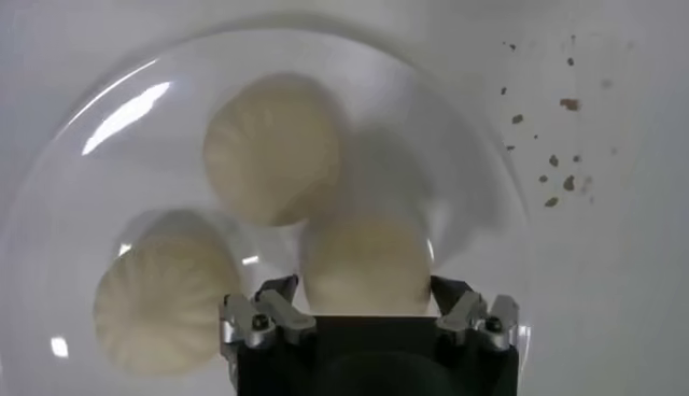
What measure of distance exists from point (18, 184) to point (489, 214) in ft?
0.981

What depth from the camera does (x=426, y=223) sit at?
0.241m

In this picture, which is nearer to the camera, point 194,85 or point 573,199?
point 194,85

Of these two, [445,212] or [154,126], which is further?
[445,212]

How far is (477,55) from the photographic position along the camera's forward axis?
24.5 centimetres

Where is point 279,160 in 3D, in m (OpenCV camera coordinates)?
(-0.038, -0.023, 0.196)

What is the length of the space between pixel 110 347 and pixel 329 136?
0.162 metres

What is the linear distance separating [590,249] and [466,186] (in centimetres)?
11.2

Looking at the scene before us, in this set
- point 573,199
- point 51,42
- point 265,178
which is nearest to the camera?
point 265,178

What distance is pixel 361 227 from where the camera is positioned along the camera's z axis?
235mm

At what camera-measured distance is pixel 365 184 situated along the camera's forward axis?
0.235m

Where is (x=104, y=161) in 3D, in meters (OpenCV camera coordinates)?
(-0.141, -0.023, 0.204)

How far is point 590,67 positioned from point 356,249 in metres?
0.212

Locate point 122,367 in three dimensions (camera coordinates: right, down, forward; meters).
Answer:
(-0.120, 0.088, 0.188)

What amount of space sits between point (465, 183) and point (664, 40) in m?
0.187

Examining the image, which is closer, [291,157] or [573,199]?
[291,157]

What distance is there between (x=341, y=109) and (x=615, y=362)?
0.904 ft

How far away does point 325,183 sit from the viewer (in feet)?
0.687

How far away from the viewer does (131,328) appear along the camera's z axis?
18.1 centimetres

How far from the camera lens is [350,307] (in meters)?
0.223

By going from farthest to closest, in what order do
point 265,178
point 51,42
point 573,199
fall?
point 573,199, point 51,42, point 265,178

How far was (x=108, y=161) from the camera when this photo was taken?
205mm

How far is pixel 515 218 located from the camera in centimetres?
23.9
